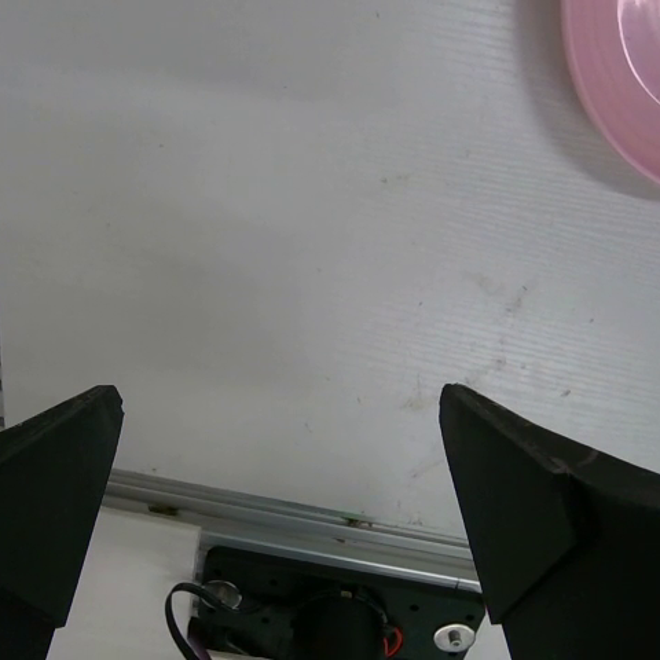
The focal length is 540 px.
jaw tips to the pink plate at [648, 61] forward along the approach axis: 15.2 cm
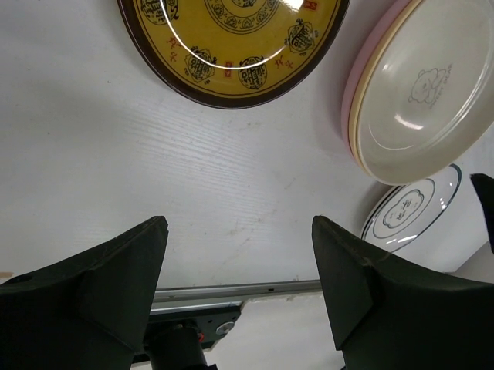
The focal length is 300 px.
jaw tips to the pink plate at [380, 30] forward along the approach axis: 15.0 cm
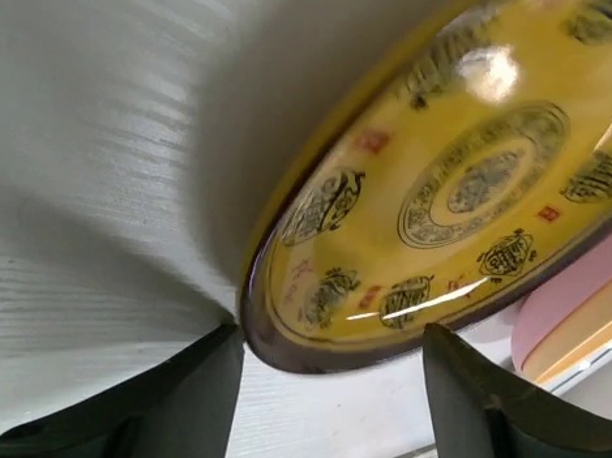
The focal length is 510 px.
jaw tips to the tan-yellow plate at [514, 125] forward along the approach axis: 2.5 cm
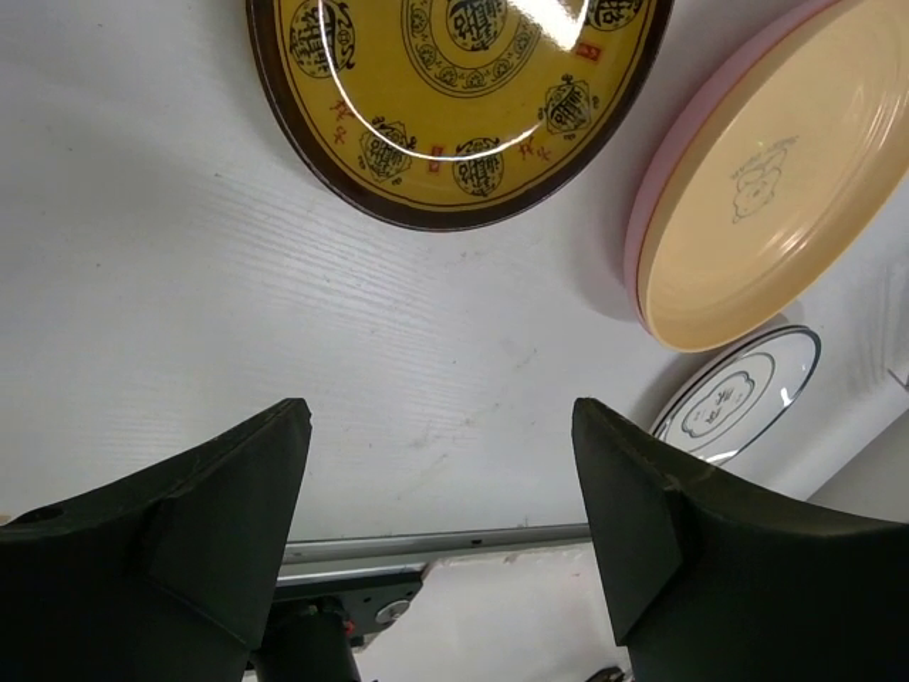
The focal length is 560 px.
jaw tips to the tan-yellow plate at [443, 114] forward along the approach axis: 11.3 cm
